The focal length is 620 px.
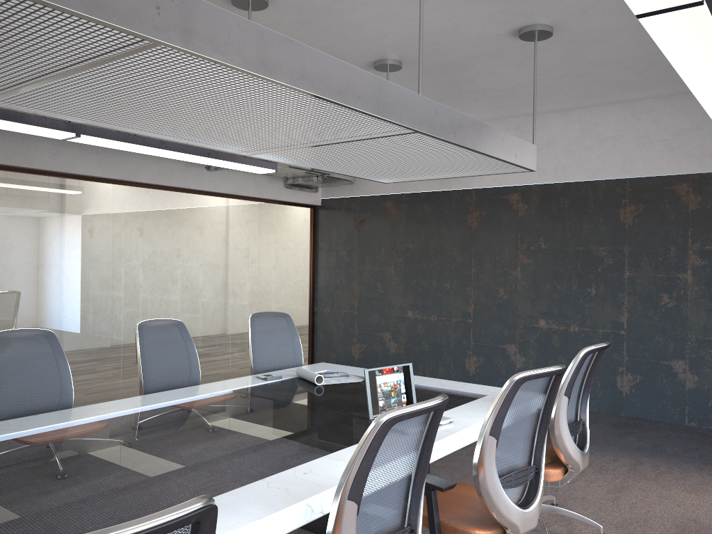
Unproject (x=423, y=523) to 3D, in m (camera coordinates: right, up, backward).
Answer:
(0.30, -1.15, -2.77)

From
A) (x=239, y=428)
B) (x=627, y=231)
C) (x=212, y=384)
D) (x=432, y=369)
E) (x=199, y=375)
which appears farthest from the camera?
(x=432, y=369)

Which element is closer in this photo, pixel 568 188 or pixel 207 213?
pixel 568 188

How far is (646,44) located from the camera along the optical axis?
487 cm

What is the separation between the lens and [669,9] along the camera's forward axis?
6.80 feet

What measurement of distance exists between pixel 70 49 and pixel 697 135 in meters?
6.00

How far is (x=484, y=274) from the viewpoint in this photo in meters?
7.57

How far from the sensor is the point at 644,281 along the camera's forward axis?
6.47 metres

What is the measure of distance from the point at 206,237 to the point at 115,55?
18.3 ft

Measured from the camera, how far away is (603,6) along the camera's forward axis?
418cm

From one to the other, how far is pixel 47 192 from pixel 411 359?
15.6 feet

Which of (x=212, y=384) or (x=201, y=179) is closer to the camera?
(x=212, y=384)

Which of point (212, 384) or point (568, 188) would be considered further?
point (568, 188)

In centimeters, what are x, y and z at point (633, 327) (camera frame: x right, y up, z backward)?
(294, -64, -653)

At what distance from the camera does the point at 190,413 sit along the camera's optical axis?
338 cm

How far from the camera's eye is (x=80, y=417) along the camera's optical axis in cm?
324

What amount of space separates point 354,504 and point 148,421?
5.72 feet

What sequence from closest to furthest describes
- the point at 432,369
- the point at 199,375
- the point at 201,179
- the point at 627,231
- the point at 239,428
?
the point at 239,428 < the point at 199,375 < the point at 627,231 < the point at 201,179 < the point at 432,369

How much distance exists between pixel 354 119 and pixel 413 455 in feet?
5.69

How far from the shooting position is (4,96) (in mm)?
2723

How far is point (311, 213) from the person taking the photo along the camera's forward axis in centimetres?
918

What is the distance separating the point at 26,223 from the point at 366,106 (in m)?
4.41

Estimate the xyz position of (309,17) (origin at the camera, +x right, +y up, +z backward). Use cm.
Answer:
(-33, 180, -443)
